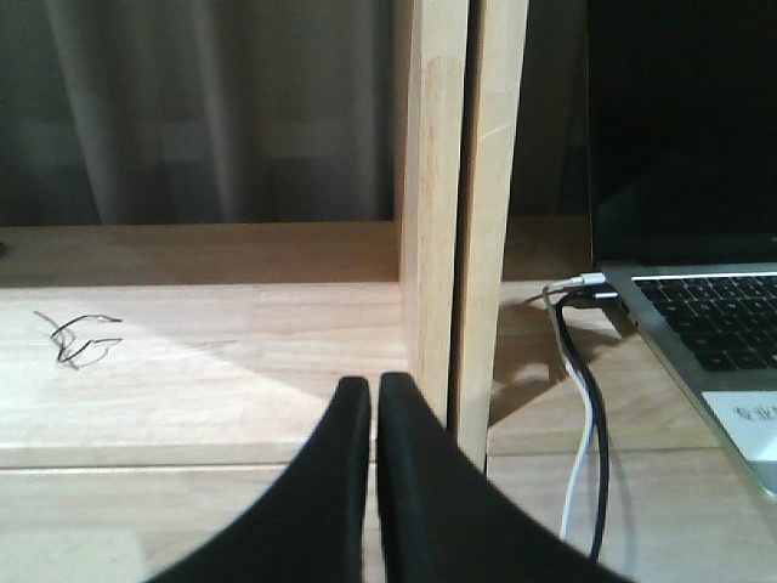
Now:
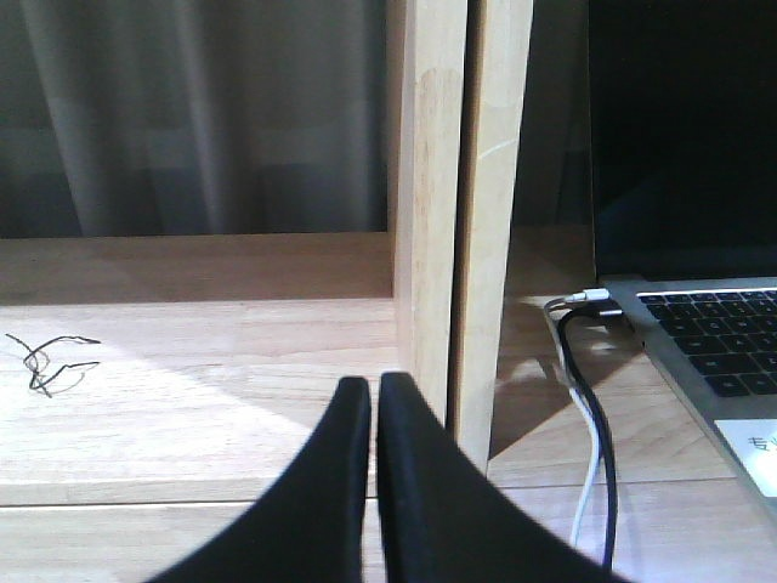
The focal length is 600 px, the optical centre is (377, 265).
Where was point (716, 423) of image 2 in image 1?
[704, 395]
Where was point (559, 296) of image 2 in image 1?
[557, 281]
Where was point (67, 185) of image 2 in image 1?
[85, 176]
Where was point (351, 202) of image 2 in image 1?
[358, 193]
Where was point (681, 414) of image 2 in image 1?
[671, 388]
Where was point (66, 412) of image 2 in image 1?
[92, 383]
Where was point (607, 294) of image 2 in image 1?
[603, 278]
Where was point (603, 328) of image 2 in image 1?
[599, 310]
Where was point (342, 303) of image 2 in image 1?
[351, 286]
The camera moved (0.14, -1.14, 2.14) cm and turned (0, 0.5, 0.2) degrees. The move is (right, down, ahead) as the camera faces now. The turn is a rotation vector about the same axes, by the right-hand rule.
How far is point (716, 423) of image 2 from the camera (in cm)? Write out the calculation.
Match in image 1: (704, 395)
Lens distortion: small
With the camera's turn undone = (704, 395) rotated by (0, -0.5, -0.2) degrees = (698, 393)
Parallax in y = 393 − 423 = -30 px
Pixels from centre = 393 − 265 = 128 px
Depth = (focal length × move down − pixels from centre × move ahead) / parallax = (600 × (-1.14) − 128 × 2.14) / (-30) = (-684 − 273.92) / (-30) = -957.92 / (-30) = 31.9 cm
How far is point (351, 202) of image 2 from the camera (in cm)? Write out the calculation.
Match in image 1: (358, 193)
Lens distortion: small
With the camera's turn undone = (358, 193) rotated by (0, -0.5, -0.2) degrees = (353, 193)
Parallax in y = 193 − 202 = -9 px, too small to triangulate
Depth by eye ≈ 64.0 cm
